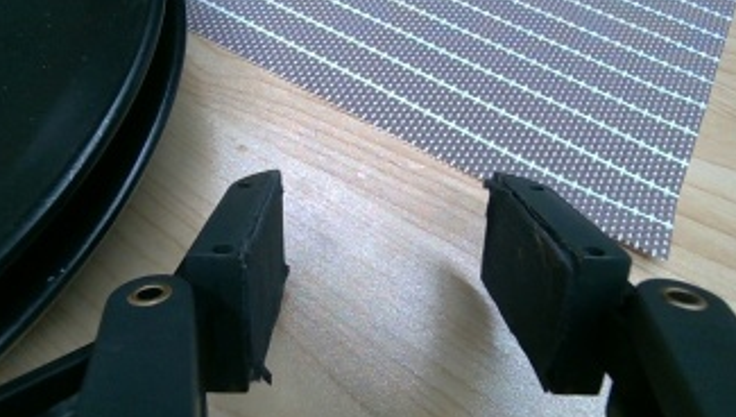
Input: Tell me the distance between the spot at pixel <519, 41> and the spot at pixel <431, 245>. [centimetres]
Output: 8.2
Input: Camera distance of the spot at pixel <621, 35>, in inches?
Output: 6.6
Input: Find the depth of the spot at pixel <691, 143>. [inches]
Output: 5.7
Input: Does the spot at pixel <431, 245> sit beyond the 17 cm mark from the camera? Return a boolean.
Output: False
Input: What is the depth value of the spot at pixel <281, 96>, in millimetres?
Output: 139
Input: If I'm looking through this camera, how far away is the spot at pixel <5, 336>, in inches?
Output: 2.9
